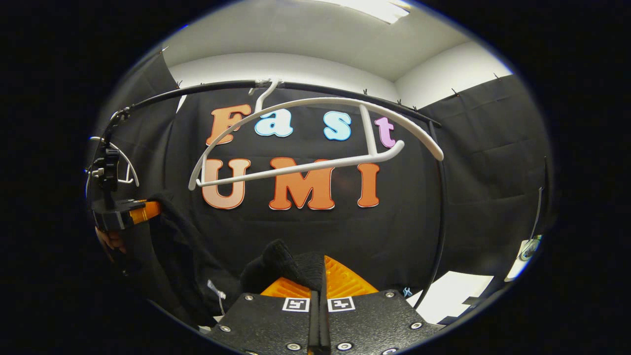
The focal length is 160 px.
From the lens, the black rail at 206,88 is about 18 cm away.
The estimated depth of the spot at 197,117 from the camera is 76 cm.
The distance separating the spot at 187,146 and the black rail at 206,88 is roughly 83 cm.
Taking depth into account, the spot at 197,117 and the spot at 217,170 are 48 cm apart.
